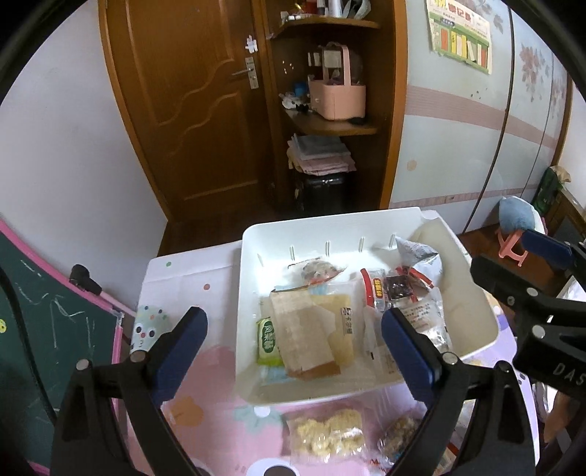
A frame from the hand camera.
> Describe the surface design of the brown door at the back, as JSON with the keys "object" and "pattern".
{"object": "brown door", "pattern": "wood grain with curved raised panels"}
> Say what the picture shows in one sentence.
A black gripper reaches over a table with a white bin of packaged items on it, more packets in front, and a brown door and corner shelves behind.
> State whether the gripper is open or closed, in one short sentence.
The gripper is open.
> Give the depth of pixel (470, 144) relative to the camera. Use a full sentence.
The estimated depth of pixel (470, 144) from the camera is 72.6 cm.
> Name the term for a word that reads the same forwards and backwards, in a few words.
A palindrome
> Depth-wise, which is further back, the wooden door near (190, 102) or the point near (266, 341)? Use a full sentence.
Out of the wooden door near (190, 102) and the point near (266, 341), the one further from the camera is the wooden door.
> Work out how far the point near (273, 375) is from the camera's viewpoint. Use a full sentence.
The depth of the point near (273, 375) is 25.9 cm.
